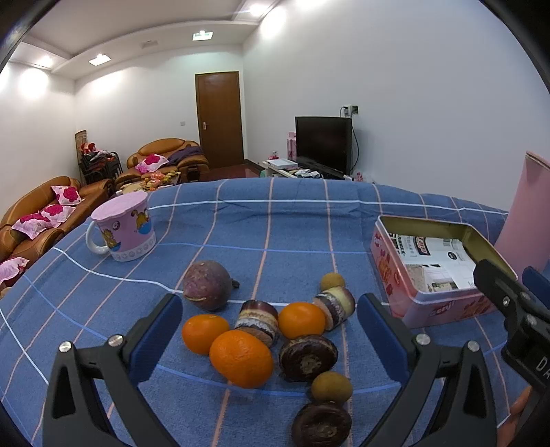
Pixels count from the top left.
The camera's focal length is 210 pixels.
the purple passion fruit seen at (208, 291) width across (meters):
0.047
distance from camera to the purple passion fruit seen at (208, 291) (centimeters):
17.6
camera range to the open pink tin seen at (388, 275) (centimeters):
20.0
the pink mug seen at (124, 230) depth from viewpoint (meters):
0.248
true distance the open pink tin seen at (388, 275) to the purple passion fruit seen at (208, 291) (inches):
7.3
